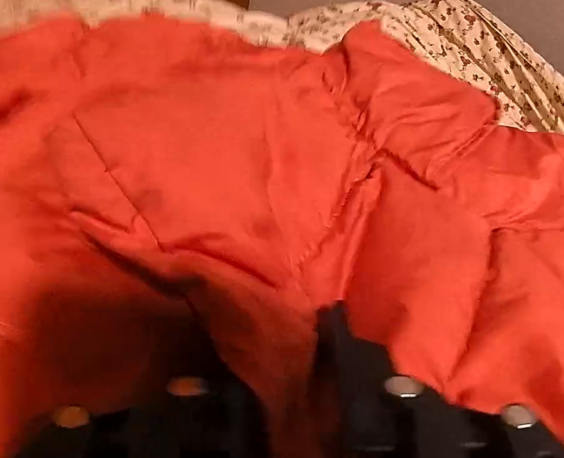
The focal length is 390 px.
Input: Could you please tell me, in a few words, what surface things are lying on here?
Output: Floral-patterned fabric, like bedding
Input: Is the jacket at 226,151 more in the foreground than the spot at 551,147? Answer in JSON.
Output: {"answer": true}
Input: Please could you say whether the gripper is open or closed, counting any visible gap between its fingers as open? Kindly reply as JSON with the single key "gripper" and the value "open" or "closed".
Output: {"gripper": "open"}
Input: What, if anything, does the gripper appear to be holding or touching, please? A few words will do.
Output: Red-orange quilted fabric
